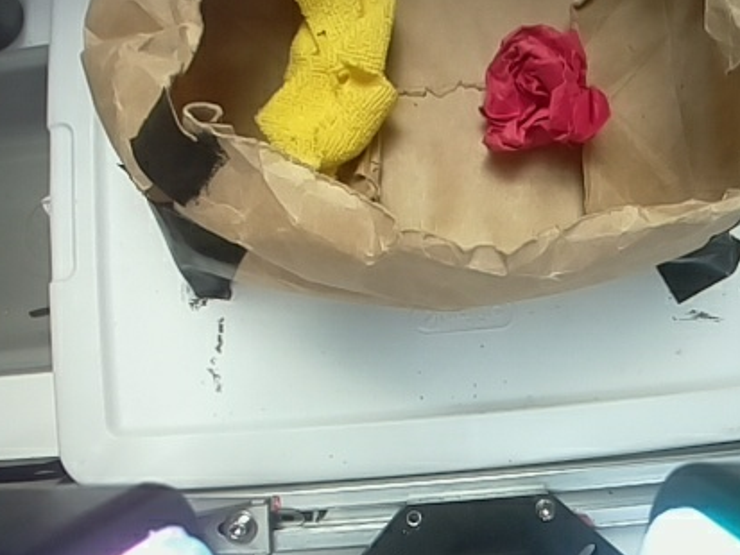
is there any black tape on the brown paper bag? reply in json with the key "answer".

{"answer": "yes"}

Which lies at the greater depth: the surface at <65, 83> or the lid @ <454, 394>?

the surface at <65, 83>

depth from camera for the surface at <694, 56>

28.8 centimeters

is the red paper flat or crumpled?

crumpled into a ball

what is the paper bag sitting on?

a white plastic surface

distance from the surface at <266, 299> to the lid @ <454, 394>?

10.4 centimeters

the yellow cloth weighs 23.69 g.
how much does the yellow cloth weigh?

23.69 g

